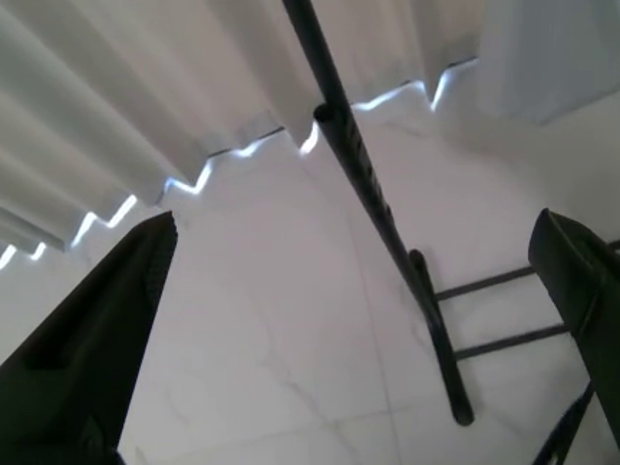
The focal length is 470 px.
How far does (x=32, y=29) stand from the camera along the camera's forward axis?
1.057 meters

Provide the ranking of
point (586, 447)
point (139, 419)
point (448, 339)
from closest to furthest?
1. point (586, 447)
2. point (448, 339)
3. point (139, 419)

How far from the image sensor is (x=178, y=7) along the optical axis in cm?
111.4

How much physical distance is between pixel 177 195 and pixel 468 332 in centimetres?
101.7

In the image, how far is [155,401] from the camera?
1.244m

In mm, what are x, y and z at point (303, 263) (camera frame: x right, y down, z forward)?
(-18, 85, 1289)

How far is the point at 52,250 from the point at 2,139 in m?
0.481

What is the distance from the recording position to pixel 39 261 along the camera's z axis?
163.7 centimetres

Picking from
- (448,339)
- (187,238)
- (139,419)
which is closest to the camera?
(448,339)

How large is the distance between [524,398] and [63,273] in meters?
1.426

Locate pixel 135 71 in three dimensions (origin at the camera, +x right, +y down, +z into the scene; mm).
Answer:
(-461, -427, 1251)

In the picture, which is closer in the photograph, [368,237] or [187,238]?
[368,237]

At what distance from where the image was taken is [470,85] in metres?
1.361

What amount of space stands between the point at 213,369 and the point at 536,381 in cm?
77.1

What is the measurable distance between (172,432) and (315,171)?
816mm

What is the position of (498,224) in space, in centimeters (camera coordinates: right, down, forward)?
(46.0, -1.9, 114.1)

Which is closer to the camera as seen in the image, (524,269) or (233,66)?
(524,269)

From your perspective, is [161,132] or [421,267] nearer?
[421,267]

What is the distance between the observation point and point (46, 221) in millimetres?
1545

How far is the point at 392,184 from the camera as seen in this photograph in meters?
1.298

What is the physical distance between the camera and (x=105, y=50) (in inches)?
46.31

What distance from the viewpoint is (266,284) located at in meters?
1.297

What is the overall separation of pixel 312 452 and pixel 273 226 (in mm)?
624
